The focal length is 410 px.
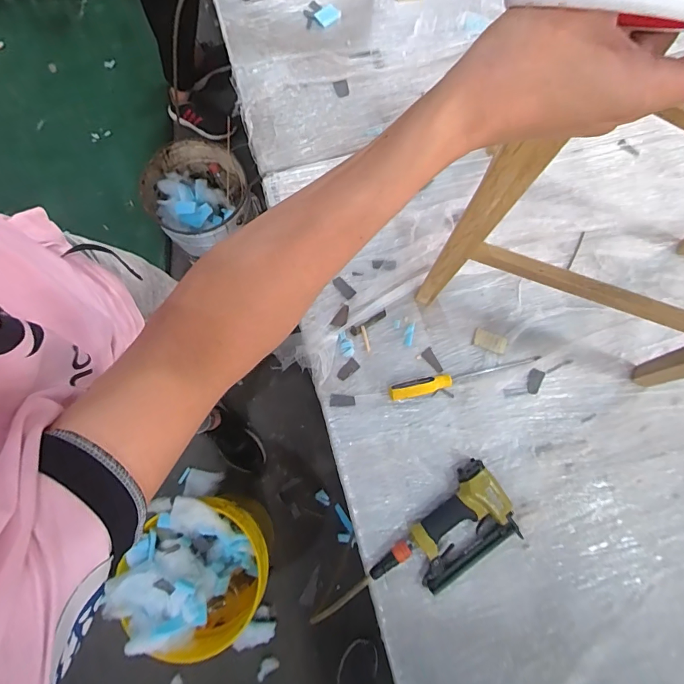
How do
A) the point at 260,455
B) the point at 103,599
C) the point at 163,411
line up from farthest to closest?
the point at 260,455 > the point at 103,599 > the point at 163,411

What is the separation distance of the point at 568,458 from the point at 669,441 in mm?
192

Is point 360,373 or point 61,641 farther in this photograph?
point 360,373

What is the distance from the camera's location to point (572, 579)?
697mm

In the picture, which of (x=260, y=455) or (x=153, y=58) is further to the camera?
(x=153, y=58)

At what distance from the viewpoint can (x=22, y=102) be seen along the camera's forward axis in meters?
1.54

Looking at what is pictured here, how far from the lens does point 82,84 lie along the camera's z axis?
155.6 centimetres

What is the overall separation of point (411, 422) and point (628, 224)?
57.8 cm

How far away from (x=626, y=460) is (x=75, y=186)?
6.019 feet

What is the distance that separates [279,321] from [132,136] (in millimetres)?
1639

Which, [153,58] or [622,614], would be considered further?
[153,58]

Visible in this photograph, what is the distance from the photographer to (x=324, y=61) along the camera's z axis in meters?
0.89

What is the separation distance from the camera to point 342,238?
9.69 inches

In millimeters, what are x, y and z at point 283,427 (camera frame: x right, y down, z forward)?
(-192, 279, 1342)

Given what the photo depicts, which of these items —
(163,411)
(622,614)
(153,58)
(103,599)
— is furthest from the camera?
(153,58)

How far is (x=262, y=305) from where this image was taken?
267 mm

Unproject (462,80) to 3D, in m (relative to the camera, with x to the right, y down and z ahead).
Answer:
(0.058, -0.127, 0.199)

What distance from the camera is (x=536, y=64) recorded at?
0.18 metres

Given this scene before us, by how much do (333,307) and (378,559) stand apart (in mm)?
450

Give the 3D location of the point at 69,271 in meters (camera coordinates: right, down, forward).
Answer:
(-0.280, -0.072, 0.419)

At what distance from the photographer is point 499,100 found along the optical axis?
0.20 meters

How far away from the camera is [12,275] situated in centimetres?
31.8

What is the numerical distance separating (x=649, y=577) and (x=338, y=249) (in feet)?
2.70
